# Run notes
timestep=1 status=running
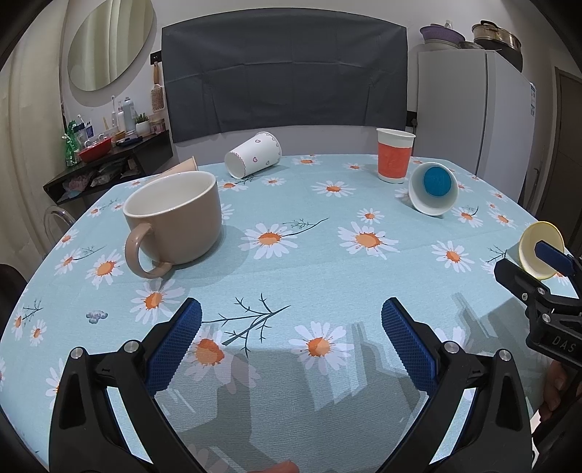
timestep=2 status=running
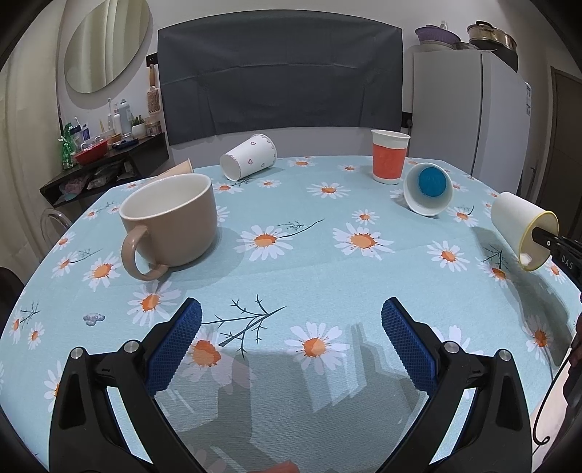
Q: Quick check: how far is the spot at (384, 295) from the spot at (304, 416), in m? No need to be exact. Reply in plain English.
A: Best guess: 0.11 meters.
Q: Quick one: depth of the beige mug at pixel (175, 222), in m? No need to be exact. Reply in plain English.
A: Roughly 0.16 meters from the viewpoint.
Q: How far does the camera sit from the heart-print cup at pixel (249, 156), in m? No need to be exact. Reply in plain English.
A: That's 0.37 meters.
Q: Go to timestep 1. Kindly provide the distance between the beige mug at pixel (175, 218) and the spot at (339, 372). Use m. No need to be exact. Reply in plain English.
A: My estimate is 0.16 meters.
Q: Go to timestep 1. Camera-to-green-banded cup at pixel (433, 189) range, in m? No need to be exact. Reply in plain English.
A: Close to 0.32 meters.
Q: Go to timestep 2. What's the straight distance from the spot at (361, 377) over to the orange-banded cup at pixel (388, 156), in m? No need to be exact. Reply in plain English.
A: Somewhere around 0.34 meters.
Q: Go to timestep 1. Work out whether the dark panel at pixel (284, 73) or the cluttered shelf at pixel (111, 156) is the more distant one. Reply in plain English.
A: The dark panel is the farther one.
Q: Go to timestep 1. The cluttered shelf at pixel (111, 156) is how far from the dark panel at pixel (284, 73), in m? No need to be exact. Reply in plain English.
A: Best guess: 0.78 meters.
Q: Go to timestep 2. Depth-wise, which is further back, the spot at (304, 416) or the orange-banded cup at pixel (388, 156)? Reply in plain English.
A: The orange-banded cup at pixel (388, 156) is further away.
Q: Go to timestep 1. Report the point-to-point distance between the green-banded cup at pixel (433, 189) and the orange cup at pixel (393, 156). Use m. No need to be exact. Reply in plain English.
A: approx 0.09 meters
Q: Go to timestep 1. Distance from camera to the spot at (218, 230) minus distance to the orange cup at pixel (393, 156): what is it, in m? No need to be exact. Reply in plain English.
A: Just about -0.12 meters.
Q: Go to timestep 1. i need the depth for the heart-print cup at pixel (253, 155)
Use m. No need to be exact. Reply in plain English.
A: Roughly 0.37 meters.
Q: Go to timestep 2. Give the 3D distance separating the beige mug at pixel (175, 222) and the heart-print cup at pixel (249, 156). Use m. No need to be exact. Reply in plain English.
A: approx 0.25 meters
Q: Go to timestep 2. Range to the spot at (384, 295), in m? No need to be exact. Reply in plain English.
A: I'd say 0.17 meters.
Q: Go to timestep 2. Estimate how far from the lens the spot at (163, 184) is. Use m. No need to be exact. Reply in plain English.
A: 0.22 meters, roughly.
